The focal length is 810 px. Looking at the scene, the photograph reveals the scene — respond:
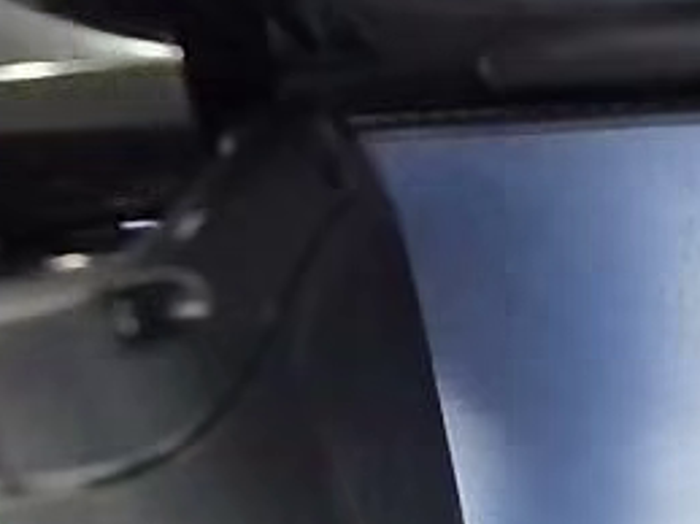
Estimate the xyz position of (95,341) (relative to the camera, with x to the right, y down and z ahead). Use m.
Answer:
(-0.013, 0.004, 0.048)

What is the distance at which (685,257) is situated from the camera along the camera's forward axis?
60 millimetres

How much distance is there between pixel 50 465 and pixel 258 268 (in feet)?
0.053

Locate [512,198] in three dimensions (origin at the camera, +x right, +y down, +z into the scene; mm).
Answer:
(13, -5, 67)

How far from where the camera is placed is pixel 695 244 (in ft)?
0.193

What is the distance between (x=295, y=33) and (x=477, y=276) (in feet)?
0.080

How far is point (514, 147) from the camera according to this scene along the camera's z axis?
0.065 meters

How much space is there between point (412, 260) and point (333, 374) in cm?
1.8

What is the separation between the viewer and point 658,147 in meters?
0.059

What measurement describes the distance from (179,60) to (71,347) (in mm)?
20

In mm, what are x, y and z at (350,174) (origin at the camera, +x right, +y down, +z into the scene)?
(0, -7, 63)

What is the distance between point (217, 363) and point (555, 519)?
0.145 ft

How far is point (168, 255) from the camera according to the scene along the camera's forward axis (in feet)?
0.163

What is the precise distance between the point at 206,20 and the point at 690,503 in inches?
2.20

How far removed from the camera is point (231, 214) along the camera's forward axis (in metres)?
0.053

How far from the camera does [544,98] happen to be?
0.064 meters

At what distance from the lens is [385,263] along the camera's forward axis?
6.5 cm

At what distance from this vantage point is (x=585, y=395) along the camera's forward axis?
0.230 feet
